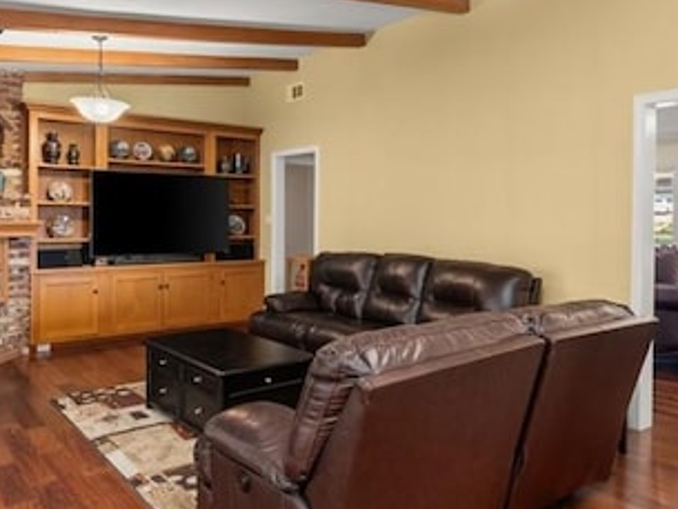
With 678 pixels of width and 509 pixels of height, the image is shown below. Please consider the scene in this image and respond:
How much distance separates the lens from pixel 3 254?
225 inches

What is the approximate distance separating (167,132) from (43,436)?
3.76 meters

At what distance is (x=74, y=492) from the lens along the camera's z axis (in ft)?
10.3

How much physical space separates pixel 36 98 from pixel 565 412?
18.7 feet

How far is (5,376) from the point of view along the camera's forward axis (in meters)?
5.21

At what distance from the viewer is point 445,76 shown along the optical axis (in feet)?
16.4

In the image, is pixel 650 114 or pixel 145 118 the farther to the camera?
pixel 145 118

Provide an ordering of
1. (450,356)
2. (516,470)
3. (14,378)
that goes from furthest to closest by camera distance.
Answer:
(14,378)
(516,470)
(450,356)

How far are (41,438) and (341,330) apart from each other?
82.3 inches

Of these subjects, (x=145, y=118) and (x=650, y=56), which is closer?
(x=650, y=56)

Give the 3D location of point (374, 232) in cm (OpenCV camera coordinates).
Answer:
(34, -23, 585)

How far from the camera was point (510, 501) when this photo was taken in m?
2.58

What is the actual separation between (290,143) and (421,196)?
85.7 inches

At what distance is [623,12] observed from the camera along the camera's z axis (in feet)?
12.3

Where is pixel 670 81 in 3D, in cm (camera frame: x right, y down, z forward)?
(196, -104, 358)

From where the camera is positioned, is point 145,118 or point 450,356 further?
point 145,118

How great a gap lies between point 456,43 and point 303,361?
281 cm

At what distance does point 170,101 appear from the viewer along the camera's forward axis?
6961 mm

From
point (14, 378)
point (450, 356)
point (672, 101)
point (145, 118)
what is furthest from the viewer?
point (145, 118)

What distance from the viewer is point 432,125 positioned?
203 inches

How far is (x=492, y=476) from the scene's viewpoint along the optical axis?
2390mm

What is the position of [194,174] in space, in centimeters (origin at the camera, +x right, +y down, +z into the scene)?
(-165, -94, 693)

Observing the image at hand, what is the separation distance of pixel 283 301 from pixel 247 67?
244 centimetres
